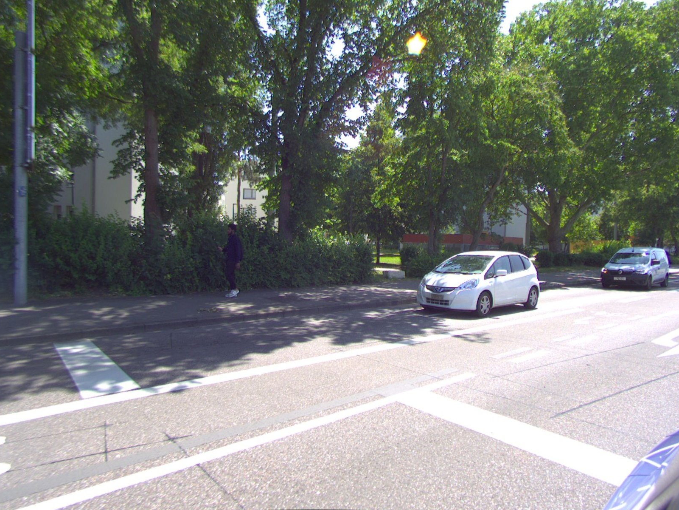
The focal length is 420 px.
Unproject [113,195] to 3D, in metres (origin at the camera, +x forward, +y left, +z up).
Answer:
(31.12, 17.23, 4.35)

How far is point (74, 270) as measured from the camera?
9484 millimetres

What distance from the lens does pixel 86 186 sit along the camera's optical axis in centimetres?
3145

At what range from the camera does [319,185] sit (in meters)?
15.3

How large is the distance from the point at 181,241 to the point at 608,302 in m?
13.0

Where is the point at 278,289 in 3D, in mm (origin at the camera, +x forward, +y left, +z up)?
(12592, 1841, -984)

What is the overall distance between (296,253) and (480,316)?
628 cm

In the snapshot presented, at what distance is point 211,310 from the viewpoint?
349 inches

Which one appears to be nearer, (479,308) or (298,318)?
(298,318)

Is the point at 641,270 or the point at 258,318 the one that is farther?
the point at 641,270

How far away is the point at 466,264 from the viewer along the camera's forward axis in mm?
12142

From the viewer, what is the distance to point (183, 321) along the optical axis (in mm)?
7900

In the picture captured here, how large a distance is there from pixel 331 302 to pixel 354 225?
73.6 ft

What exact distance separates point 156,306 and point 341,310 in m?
4.29

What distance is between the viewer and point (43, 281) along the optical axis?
9413 millimetres

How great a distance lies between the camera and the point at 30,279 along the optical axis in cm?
903

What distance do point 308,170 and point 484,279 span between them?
7242 mm

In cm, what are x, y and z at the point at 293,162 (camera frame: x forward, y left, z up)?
(1482, 166, 317)

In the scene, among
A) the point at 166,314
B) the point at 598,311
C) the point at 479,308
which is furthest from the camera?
the point at 598,311

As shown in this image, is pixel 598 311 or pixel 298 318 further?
pixel 598 311

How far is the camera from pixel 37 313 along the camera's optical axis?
7.63 meters

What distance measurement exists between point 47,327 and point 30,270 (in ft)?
10.7

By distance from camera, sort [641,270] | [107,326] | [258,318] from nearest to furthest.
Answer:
[107,326] → [258,318] → [641,270]
